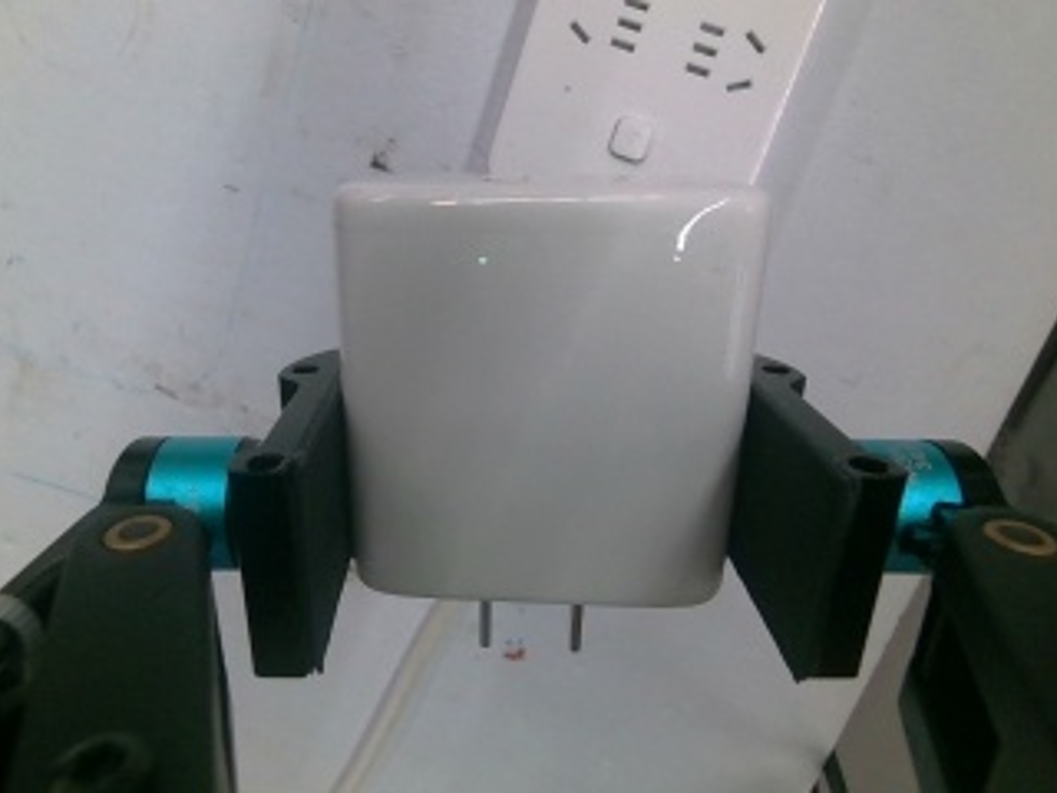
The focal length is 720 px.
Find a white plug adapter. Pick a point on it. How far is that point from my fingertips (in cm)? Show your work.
Where the fingertips would meet: at (530, 444), depth ≈ 11.4 cm
White plug adapter: at (606, 470), depth ≈ 9.5 cm
Ahead = object depth - fingertip depth = 9.5 - 11.4 = -1.9 cm
Right of the fingertips ≈ 0.8 cm
Down from the fingertips ≈ 0.2 cm
Total distance = √(ahead² + right² + down²) = √((-1.9)² + 0.8² + 0.2²) = 2.1 cm
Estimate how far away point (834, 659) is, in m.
0.077
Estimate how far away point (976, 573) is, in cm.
6.4
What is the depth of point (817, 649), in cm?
7.7
